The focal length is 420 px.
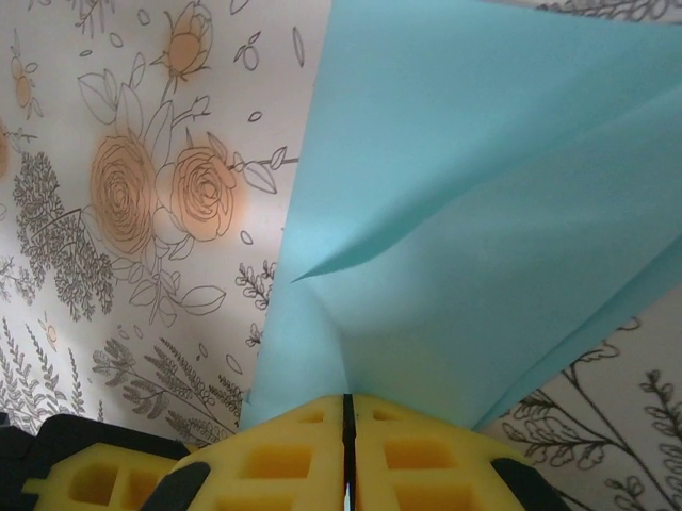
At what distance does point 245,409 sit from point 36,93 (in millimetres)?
147

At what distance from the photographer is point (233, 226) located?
4.30 inches

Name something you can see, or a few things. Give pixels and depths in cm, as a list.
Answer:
- paper [458,192]: 7.6 cm

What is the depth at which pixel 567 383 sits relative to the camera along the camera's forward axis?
7.0cm

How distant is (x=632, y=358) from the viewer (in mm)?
64

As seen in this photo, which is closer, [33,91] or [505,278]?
[505,278]

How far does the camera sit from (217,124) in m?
0.11

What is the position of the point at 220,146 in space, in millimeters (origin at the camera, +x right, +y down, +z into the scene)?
(-32, -28, 108)

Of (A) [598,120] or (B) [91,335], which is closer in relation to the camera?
(A) [598,120]

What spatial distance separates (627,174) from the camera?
6.1 cm

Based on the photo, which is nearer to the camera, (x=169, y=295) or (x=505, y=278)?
(x=505, y=278)

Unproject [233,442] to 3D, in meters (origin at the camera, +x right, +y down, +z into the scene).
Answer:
(-0.018, 0.031, 0.069)

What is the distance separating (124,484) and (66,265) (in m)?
0.10

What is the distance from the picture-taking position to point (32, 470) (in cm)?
9.6

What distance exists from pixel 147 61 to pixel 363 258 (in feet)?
0.29

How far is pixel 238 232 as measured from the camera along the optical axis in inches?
4.28

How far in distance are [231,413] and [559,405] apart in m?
0.09

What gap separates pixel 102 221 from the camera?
0.479 ft
